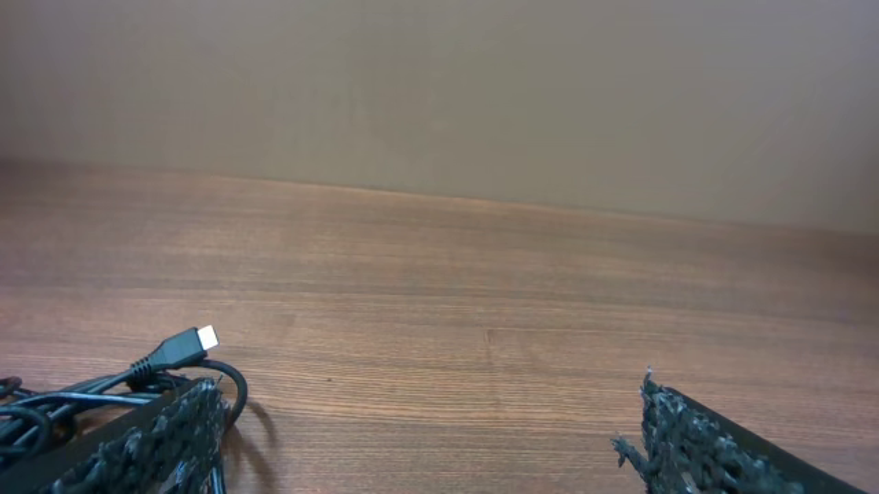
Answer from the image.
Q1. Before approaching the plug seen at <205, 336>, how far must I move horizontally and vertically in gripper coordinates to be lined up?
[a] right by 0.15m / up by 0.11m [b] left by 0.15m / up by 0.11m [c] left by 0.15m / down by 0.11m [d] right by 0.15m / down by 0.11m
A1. c

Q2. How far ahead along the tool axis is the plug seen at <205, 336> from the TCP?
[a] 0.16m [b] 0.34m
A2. a

